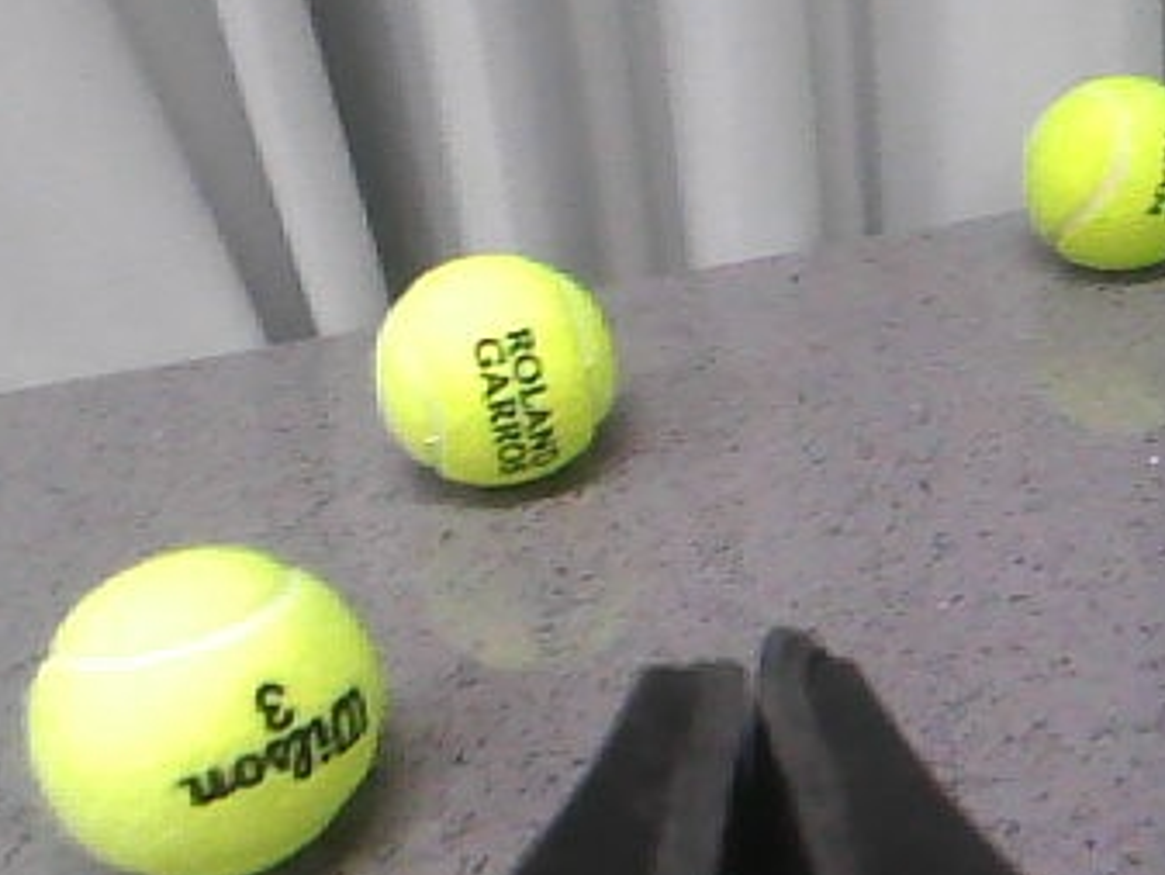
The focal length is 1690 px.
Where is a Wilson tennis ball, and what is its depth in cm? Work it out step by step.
Location: (209, 696)
Endpoints: (52, 640), (355, 791)
Size in the image = √((355 − 52)² + (791 − 640)²) = 339 px
Physical size ≈ 6.6 cm
Distance from the camera = focal length × physical size / size in the image = 1690 × 6.6 / 339 = 32.9 cm
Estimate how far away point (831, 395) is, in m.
0.526
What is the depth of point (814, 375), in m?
0.542
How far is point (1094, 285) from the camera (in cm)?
58.1
